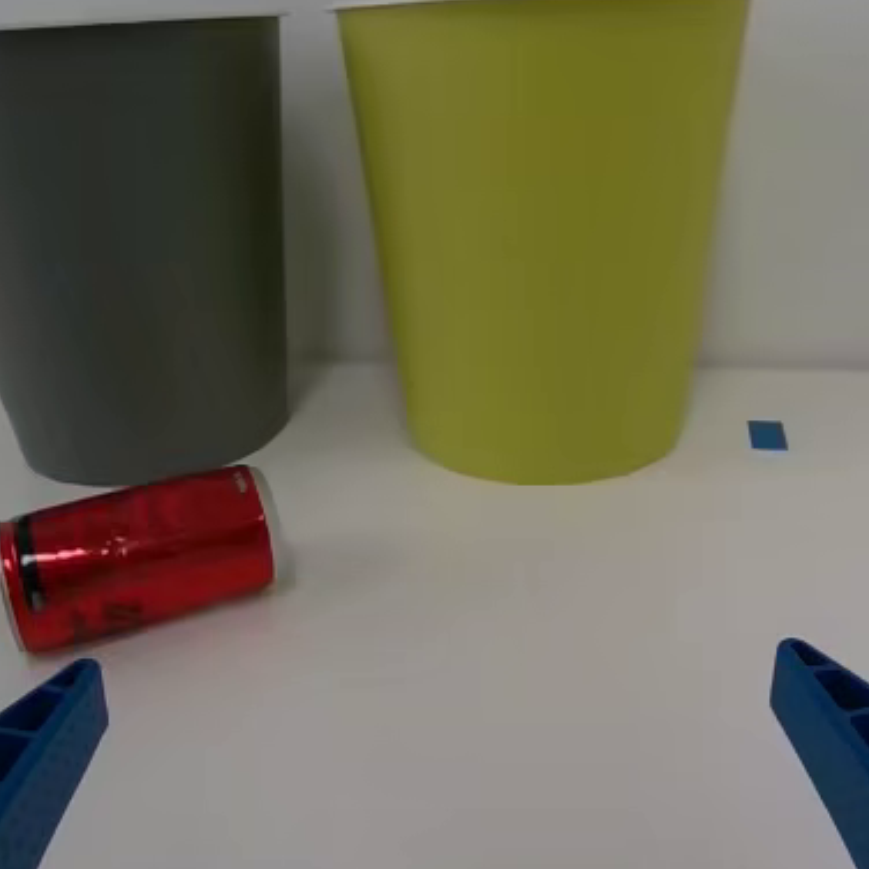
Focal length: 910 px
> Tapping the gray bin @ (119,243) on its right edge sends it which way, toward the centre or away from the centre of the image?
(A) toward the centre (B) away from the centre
B
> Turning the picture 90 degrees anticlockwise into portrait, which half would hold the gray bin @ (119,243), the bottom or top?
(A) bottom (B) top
A
